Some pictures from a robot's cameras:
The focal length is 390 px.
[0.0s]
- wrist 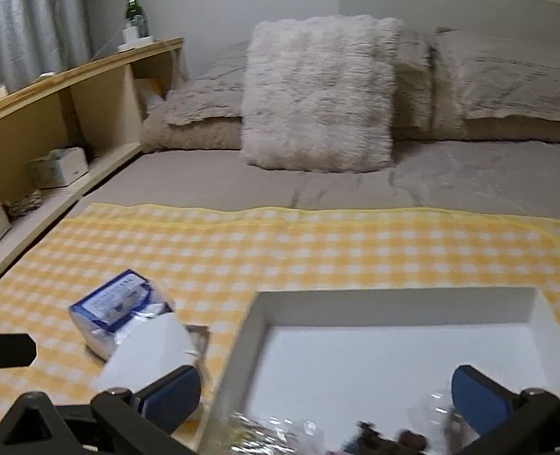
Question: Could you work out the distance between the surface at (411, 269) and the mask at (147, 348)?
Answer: 346 mm

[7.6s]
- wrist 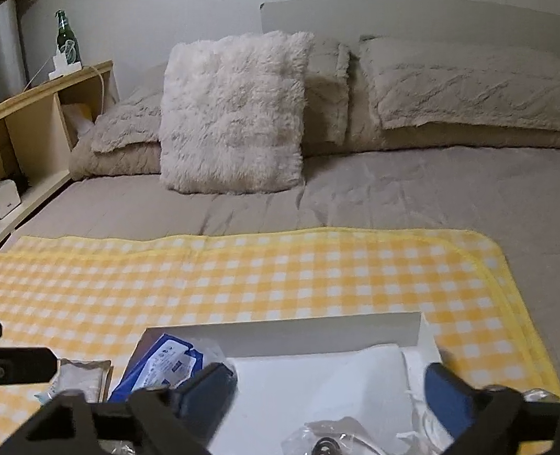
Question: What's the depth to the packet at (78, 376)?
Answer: 399 mm

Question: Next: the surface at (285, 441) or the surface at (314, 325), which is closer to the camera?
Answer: the surface at (285, 441)

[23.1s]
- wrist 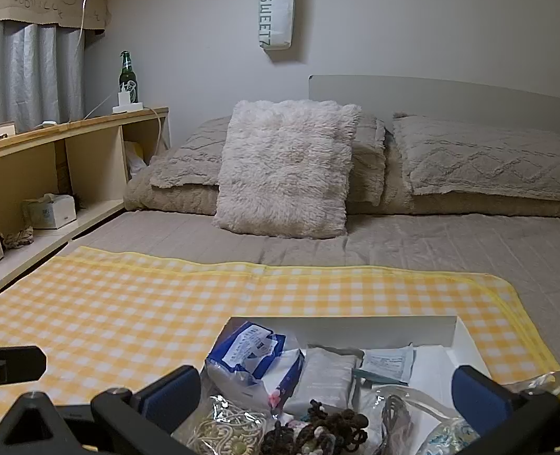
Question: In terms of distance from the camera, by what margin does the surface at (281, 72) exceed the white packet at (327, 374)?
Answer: 949 mm

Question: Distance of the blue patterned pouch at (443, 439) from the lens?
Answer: 293 mm

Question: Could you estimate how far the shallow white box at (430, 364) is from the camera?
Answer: 454 mm

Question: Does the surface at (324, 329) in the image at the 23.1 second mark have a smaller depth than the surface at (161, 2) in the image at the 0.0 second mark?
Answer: yep

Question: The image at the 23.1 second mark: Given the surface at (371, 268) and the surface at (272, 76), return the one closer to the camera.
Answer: the surface at (371, 268)

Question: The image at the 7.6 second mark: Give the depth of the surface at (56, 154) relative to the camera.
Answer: 1069 mm

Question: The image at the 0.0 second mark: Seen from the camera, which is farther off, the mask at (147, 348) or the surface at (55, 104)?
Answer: the surface at (55, 104)

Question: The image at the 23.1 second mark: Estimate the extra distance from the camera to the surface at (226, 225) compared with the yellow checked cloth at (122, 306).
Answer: 376 mm

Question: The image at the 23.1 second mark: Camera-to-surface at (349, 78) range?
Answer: 1340 mm

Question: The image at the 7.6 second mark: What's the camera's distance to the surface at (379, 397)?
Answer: 350 mm

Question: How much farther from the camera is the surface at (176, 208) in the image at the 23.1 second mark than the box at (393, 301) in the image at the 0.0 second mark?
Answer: 773 mm

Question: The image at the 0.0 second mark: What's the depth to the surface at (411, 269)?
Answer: 496 mm

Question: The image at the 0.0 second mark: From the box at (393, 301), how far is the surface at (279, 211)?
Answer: 331 mm

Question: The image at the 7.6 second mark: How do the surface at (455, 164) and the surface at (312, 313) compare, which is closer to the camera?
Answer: the surface at (312, 313)

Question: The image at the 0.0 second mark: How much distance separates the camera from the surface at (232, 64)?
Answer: 1024 mm

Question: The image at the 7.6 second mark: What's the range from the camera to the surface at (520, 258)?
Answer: 503 mm

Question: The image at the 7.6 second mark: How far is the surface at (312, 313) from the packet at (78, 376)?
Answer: 306 mm

